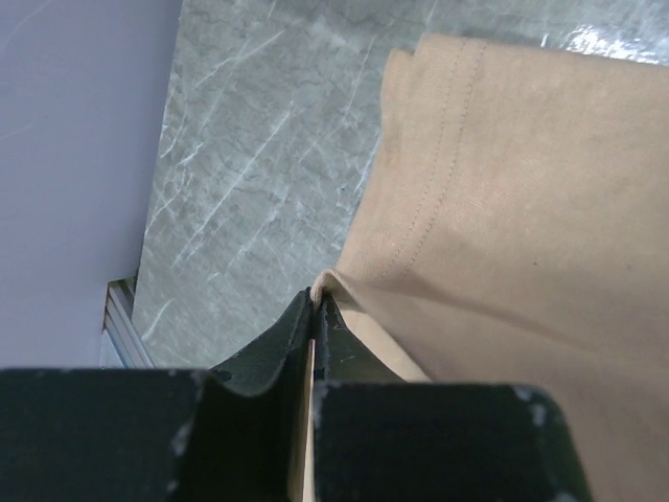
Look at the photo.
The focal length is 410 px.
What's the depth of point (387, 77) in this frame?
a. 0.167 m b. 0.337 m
a

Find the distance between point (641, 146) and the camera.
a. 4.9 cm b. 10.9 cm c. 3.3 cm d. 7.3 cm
b

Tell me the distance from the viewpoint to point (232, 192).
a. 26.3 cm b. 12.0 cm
a

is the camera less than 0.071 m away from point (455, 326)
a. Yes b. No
b

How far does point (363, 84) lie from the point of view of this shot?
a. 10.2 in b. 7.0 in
b

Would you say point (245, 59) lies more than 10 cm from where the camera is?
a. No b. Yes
b

